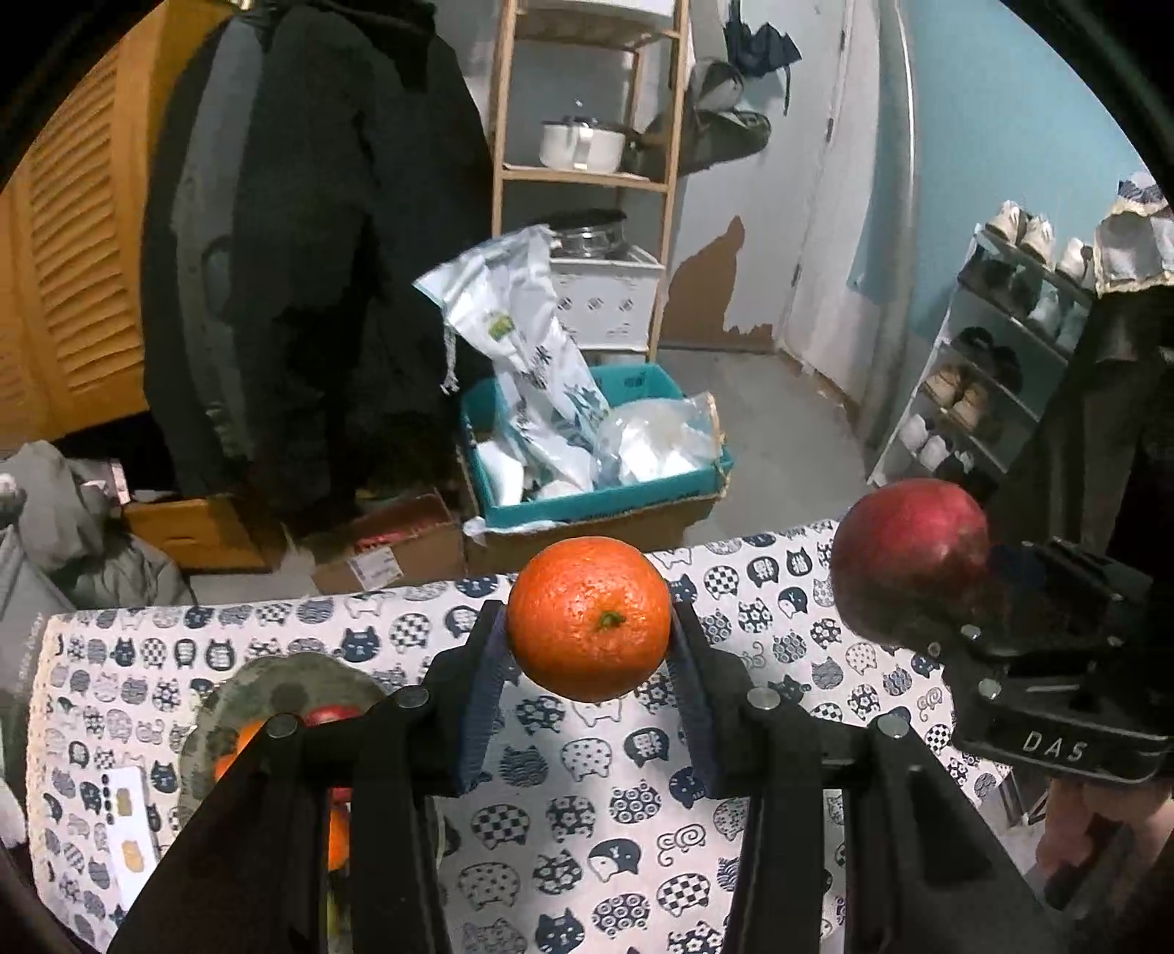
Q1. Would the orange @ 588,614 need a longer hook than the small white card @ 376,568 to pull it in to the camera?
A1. No

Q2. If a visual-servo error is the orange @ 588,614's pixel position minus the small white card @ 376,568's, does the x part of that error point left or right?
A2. Right

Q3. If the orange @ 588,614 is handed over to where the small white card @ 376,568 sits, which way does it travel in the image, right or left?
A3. Left

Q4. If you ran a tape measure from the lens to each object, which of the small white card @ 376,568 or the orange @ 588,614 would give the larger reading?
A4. The small white card

